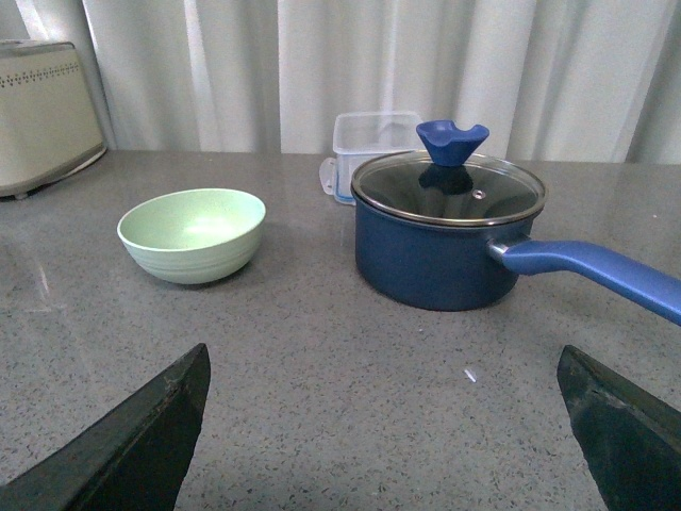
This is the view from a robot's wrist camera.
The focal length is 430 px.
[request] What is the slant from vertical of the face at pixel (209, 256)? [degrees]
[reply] 11
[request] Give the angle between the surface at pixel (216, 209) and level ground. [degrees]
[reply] 71
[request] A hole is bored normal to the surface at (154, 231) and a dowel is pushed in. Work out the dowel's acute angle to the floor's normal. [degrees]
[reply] 64
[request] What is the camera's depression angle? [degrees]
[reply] 30
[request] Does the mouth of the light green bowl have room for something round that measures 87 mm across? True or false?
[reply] True.
